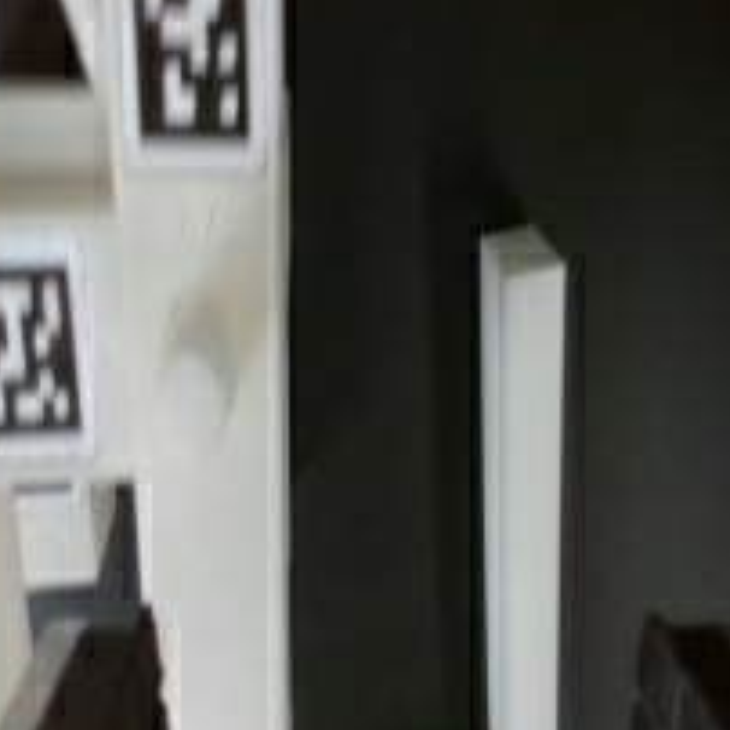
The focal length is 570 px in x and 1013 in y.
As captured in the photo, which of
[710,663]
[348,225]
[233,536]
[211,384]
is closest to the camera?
[710,663]

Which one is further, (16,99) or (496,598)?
(496,598)

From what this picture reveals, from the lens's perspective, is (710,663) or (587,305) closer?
(710,663)

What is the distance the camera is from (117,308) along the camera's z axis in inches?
4.44

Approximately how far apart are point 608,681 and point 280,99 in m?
0.243

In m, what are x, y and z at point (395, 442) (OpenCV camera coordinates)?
(0.013, 0.018, 0.237)

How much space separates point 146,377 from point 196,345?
19 millimetres

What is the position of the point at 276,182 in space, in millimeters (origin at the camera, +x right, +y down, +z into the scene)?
(-17, -20, 109)

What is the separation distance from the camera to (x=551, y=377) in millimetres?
203

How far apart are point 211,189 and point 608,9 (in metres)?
0.165

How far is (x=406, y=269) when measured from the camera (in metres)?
0.222

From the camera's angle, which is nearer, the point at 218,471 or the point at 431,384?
the point at 218,471

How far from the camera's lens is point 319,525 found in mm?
241

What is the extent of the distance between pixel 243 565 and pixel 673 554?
0.221 metres

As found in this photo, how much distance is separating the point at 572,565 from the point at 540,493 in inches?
2.39

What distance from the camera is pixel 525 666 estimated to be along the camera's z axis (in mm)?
229

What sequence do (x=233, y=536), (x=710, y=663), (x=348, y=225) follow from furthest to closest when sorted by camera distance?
(x=348, y=225) → (x=233, y=536) → (x=710, y=663)

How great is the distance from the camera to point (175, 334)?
0.104 metres

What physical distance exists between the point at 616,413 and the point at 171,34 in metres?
0.207

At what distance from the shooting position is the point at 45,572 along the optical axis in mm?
206

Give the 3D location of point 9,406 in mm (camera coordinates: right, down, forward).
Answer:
(-71, 5, 114)

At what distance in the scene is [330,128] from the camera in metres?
0.208

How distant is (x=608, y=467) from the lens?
9.90 inches
